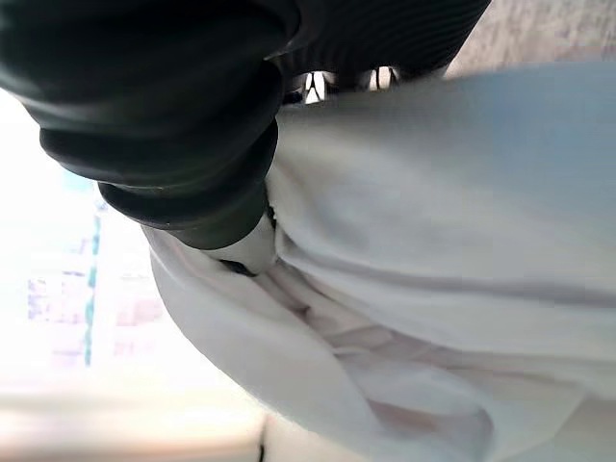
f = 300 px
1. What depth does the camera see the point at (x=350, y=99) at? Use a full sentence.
Looking through the camera, the point at (x=350, y=99) is about 3.2 in away.
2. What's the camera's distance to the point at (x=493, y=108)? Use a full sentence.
The point at (x=493, y=108) lies at roughly 2.9 in from the camera.
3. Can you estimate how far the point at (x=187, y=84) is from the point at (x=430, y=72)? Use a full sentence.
The distance separating the point at (x=430, y=72) and the point at (x=187, y=84) is roughly 2.6 in.
